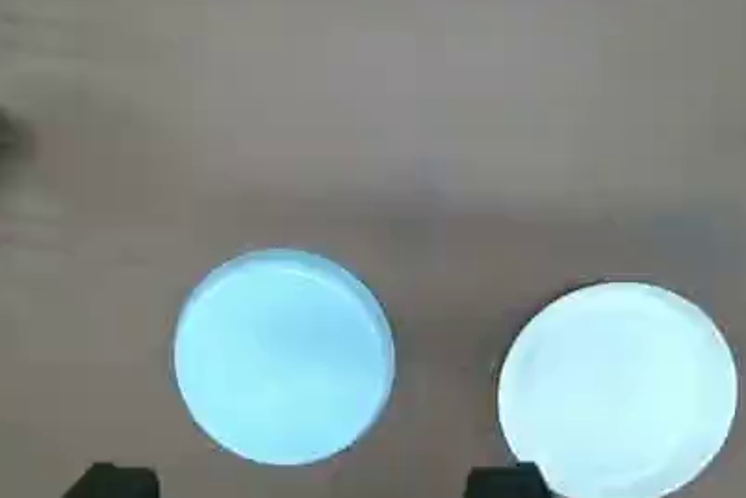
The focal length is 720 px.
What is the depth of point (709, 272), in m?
0.560
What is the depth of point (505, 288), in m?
0.572
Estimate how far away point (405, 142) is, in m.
0.558
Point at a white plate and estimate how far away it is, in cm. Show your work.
Pixel: (618, 378)
Opposite edges: (500, 394), (735, 394)
Span in pixels = 735 − 500 = 235 px
Physical span ≈ 18.4 cm
Distance from the camera = focal length × physical span / span in pixels = 720 × 18.4 / 235 = 56.4 cm
